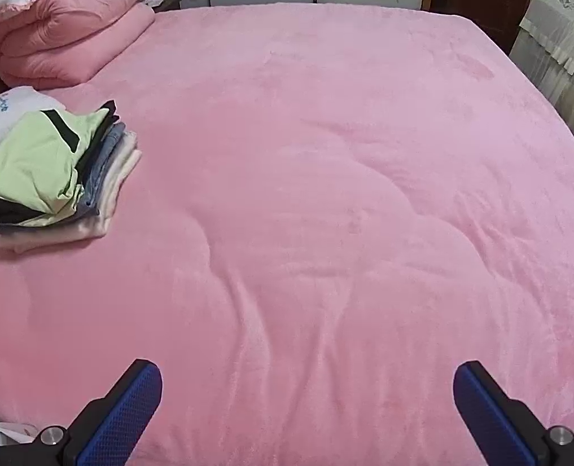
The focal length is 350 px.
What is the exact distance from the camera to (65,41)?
1.072 meters

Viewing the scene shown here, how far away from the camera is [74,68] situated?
3.701 ft

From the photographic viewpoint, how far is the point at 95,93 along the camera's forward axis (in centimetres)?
104.6

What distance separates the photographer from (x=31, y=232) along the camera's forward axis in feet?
2.000
